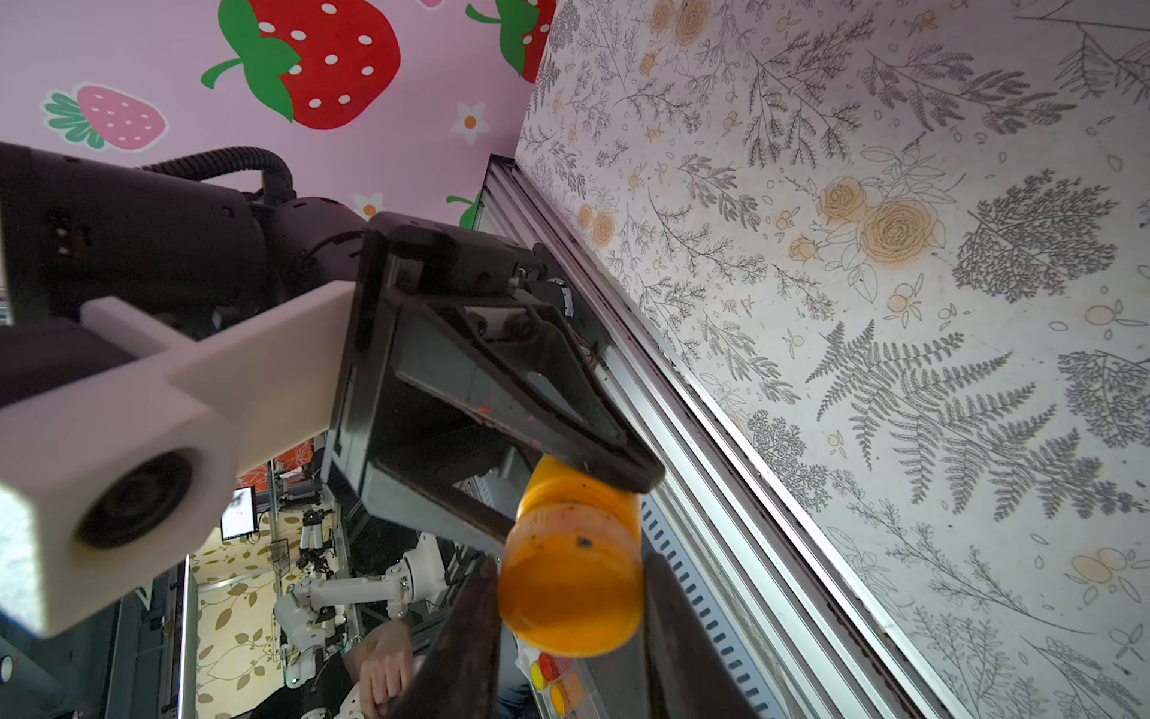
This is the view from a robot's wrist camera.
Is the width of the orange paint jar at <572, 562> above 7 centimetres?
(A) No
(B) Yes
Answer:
A
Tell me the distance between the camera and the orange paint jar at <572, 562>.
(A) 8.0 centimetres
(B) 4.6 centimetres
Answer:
A
